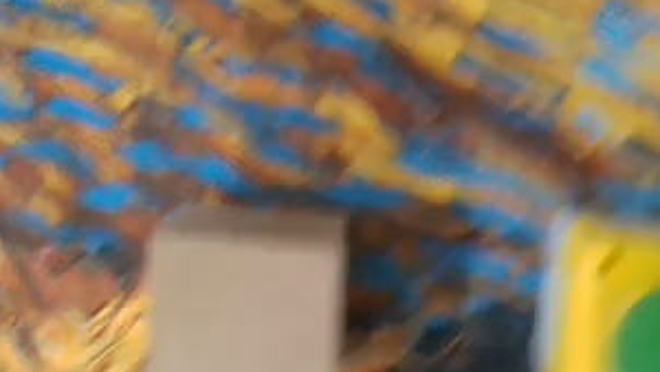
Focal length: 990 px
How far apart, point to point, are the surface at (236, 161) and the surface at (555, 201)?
Roughly 4.7 inches in a straight line.
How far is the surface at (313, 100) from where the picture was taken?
Looks like 14.4 inches.
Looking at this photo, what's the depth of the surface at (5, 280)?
15.0 inches from the camera.
